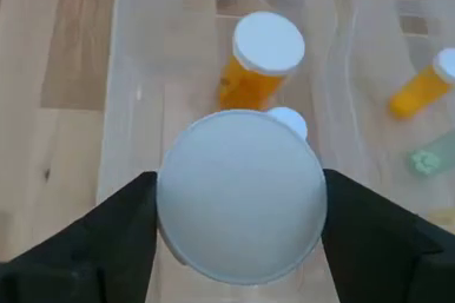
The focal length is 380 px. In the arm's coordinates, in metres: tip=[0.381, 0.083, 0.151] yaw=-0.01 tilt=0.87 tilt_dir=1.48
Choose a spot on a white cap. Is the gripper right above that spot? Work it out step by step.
White cap: at (242, 188)
Spot straight below the gripper: (221, 183)
Error right in the image: about 0.003 m
Error up in the image: about -0.004 m
Image right, in the arm's axes = (cos(yaw), sin(yaw)) = (cos(-0.01), sin(-0.01)) = (1.000, -0.010)
Image up, in the arm's axes = (-sin(yaw), cos(yaw)) = (0.010, 1.000)
Move = error right * image right + error up * image up = 0.003 * (1.000, -0.010) + (-0.004) * (0.010, 1.000) = (0.003, -0.004) m
Target = tip + move = (0.381, 0.083) + (0.003, -0.004) = (0.384, 0.079) m
Distance to move = sqrt(0.003^2 + (-0.004)^2) = 0.005 m
Lined up (within 0.02 m)? 0.005 < 0.02, so yes
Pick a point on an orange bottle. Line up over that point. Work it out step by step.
Orange bottle: at (268, 38)
Spot straight below the gripper: (221, 183)
Error right in the image: about 0.049 m
Error up in the image: about 0.121 m
Image right, in the arm's axes = (cos(yaw), sin(yaw)) = (cos(-0.01), sin(-0.01)) = (1.000, -0.010)
Image up, in the arm's axes = (-sin(yaw), cos(yaw)) = (0.010, 1.000)
Move = error right * image right + error up * image up = 0.049 * (1.000, -0.010) + 0.121 * (0.010, 1.000) = (0.050, 0.121) m
Target = tip + move = (0.381, 0.083) + (0.050, 0.121) = (0.431, 0.204) m
Distance to move = sqrt(0.050^2 + 0.121^2) = 0.131 m
Lined up already (within 0.02 m)? 0.131 >= 0.02, so no
